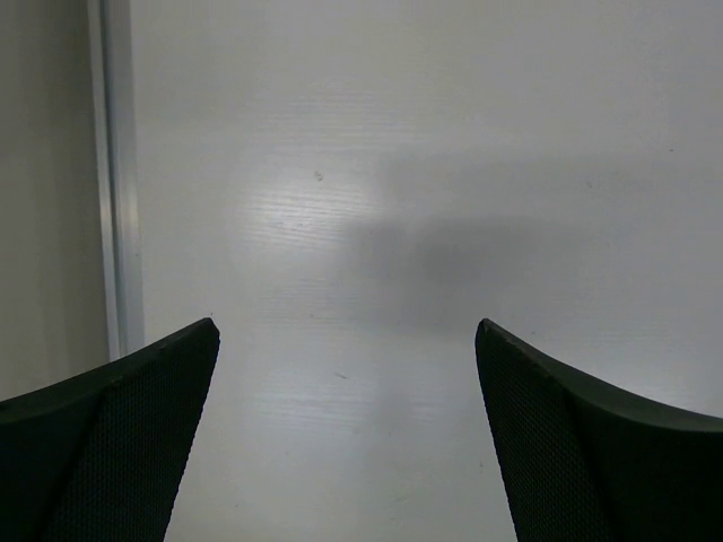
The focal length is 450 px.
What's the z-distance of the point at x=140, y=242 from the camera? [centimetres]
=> 38.3
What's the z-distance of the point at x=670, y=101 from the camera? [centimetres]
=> 33.5
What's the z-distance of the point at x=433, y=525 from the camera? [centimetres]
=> 40.1
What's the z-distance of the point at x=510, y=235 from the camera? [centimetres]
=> 35.8
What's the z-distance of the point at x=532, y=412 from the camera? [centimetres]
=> 9.7
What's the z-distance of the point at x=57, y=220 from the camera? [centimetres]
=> 37.2
